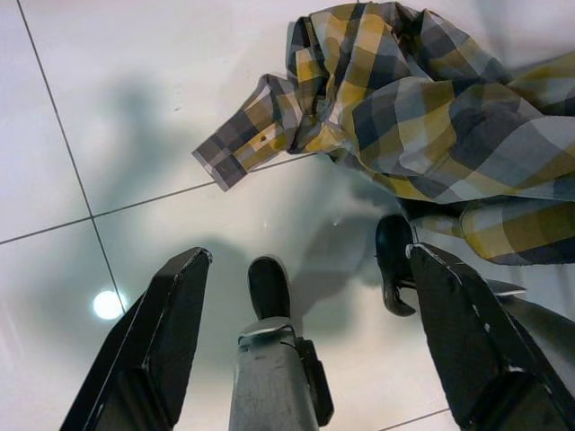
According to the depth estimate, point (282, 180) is 65.6 cm from the camera.
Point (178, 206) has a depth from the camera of 65.2 cm.
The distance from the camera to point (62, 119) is 62.0 cm.
